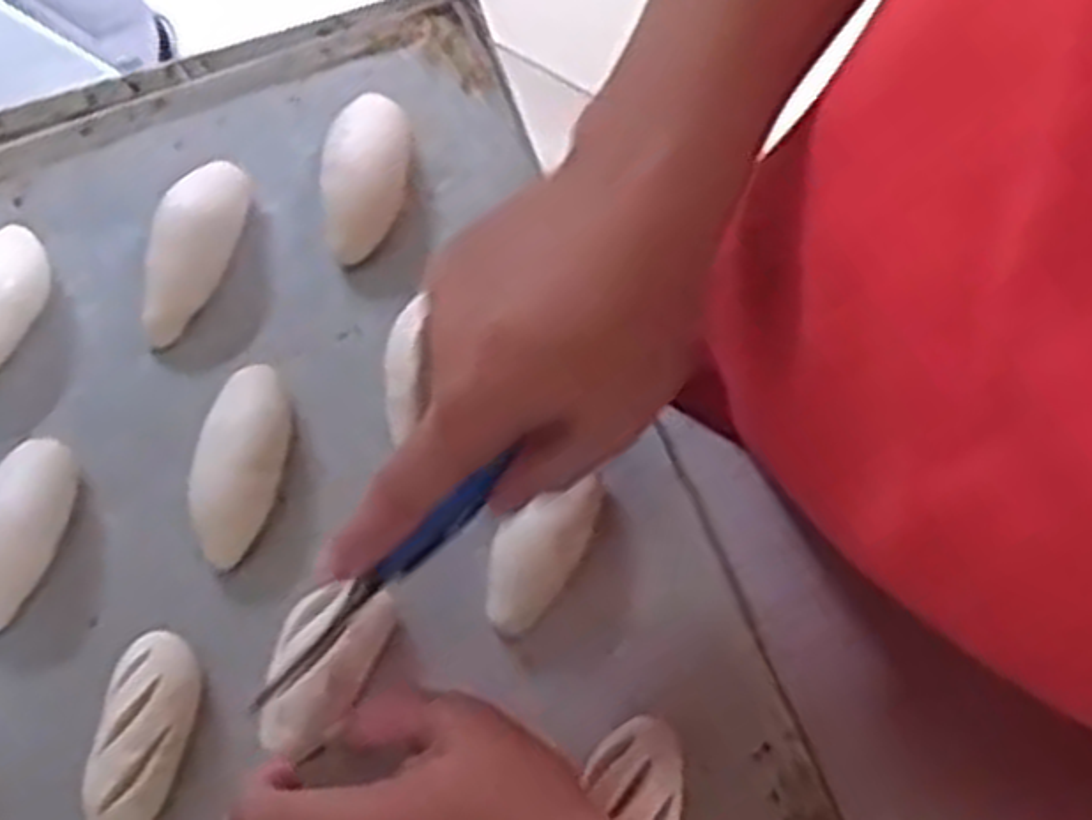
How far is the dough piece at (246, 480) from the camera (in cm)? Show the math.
Endpoints: (268, 364), (215, 568)
Physical span ≈ 8.9 cm
Span in pixels = sqrt((268 - 215)^2 + (568 - 364)^2) = 211 px
Focal length ≈ 1360 px
Distance from the camera = focal length * physical span / span in pixels = 1360 * 8.9 / 211 = 57.4 cm
